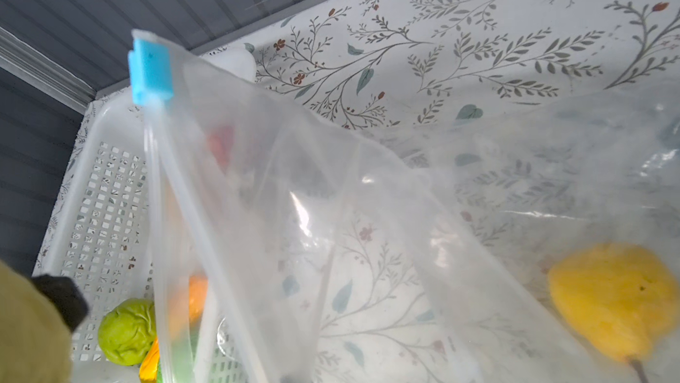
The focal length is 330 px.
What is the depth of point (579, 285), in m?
0.21
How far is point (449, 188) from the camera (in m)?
0.28
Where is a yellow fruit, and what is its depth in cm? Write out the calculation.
Pixel: (615, 291)
Opposite edges: (580, 334), (654, 253)
Span in pixels = sqrt((654 - 580)^2 + (334 - 253)^2) = 110 px
Actual span ≈ 6.4 cm
Distance = focal length * actual span / span in pixels = 330 * 6.4 / 110 = 19.2 cm
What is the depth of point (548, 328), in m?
0.22
